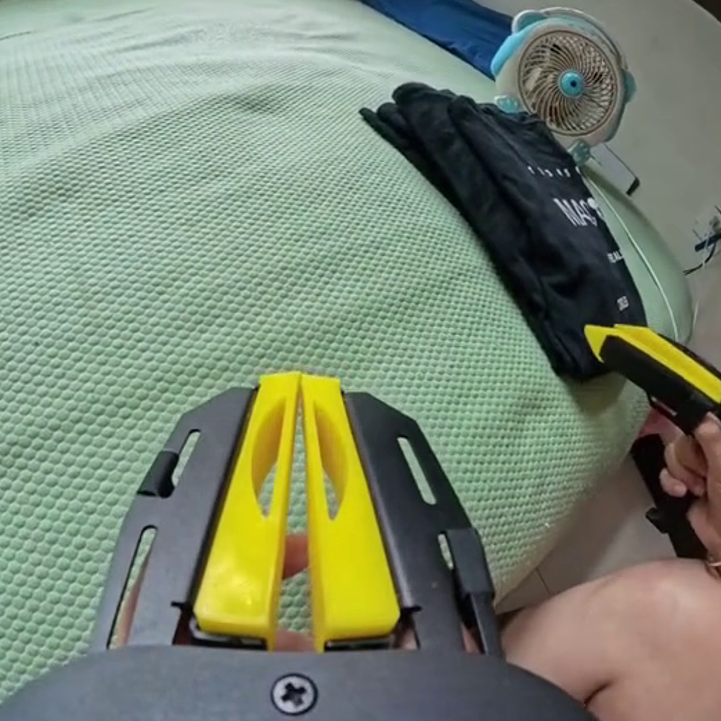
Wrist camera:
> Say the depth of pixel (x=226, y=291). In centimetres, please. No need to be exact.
Approximately 22 cm.
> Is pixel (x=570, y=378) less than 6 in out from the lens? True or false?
false
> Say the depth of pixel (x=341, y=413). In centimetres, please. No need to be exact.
The depth is 11 cm.
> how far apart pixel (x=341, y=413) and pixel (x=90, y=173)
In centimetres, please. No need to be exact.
Estimated: 26 cm.
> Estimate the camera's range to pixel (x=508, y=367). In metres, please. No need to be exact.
Roughly 0.28 m from the viewpoint.
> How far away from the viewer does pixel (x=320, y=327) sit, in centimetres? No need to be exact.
The camera is 24 cm from pixel (x=320, y=327).
